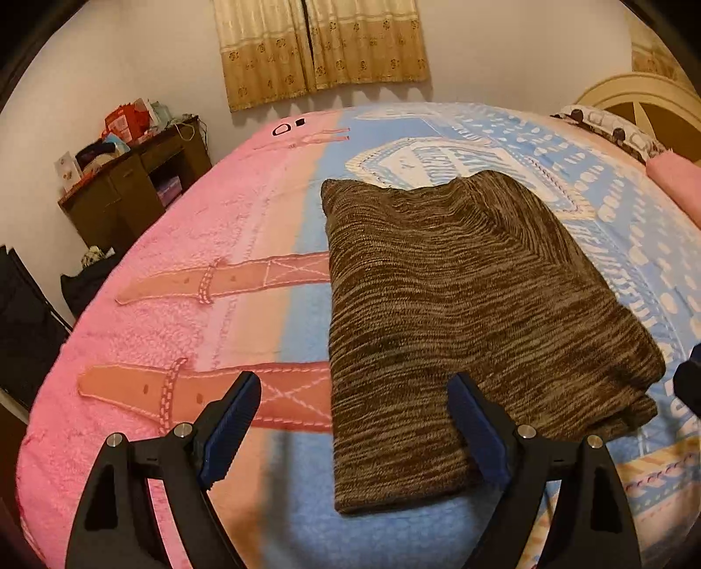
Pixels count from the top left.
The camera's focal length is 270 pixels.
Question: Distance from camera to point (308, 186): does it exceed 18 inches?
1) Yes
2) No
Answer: 2)

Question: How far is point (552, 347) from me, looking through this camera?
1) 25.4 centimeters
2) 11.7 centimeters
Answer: 2)

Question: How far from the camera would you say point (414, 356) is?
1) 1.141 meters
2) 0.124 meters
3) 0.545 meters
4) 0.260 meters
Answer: 2)

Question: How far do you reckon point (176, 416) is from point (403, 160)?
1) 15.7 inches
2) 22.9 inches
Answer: 1)

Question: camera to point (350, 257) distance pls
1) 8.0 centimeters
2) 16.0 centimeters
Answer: 2)

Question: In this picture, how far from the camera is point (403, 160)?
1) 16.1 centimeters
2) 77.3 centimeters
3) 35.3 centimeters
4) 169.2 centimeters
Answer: 3)

